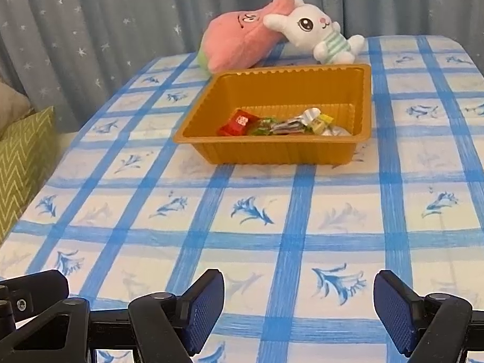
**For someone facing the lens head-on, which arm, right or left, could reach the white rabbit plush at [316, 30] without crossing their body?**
left

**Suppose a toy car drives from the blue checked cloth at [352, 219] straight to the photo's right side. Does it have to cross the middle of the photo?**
no

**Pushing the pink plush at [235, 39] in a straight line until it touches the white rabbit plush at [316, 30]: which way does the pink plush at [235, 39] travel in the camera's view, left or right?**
right

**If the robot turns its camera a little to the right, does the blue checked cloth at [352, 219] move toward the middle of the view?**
yes

